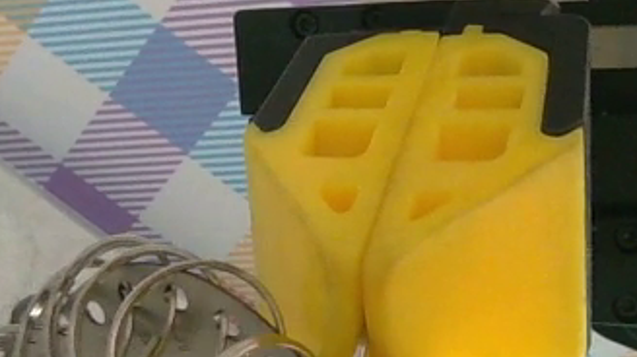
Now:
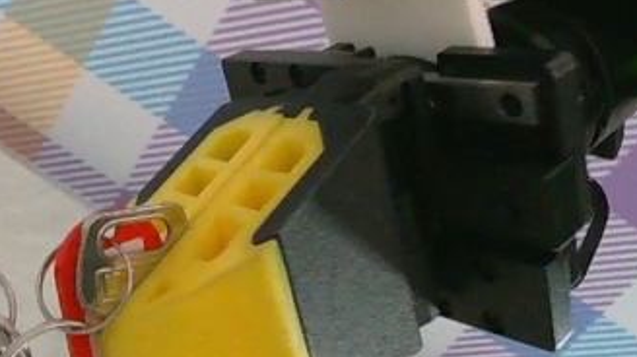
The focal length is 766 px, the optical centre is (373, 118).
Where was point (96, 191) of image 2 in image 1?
[31, 164]
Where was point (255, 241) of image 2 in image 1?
moved
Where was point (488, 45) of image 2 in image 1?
moved
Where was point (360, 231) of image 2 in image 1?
moved
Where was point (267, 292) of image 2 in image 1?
moved
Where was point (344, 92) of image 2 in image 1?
moved
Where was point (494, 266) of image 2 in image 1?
moved
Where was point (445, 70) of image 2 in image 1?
moved
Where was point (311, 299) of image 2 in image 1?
moved
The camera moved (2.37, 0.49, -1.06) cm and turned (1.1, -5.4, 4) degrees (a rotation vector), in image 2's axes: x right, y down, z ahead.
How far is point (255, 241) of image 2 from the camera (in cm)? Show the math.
Same point in image 1: it moved, so can't triangulate
Depth by eye ≈ 14.4 cm
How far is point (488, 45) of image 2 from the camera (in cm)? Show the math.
Same point in image 1: it moved, so can't triangulate
Depth by eye ≈ 18.6 cm
